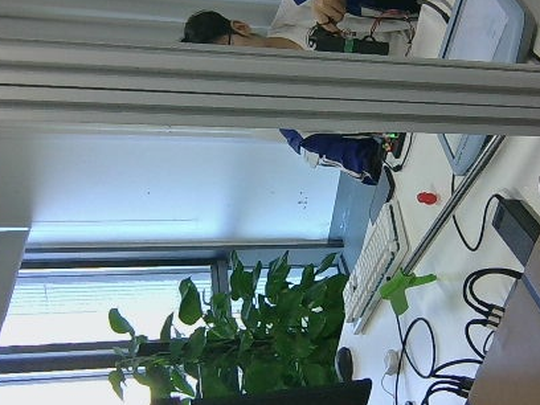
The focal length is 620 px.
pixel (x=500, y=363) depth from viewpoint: 764 millimeters.
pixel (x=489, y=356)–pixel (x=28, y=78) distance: 640 millimeters.
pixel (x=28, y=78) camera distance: 462 millimeters.
